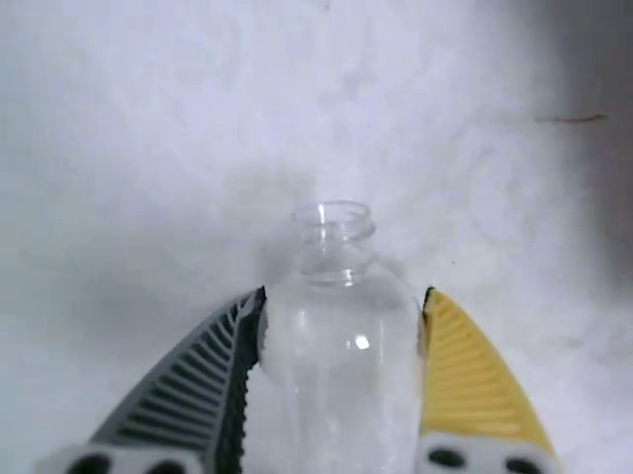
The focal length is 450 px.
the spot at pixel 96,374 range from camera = 14.4 centimeters
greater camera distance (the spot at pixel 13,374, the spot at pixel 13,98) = the spot at pixel 13,374
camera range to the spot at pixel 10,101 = 12.1 centimeters
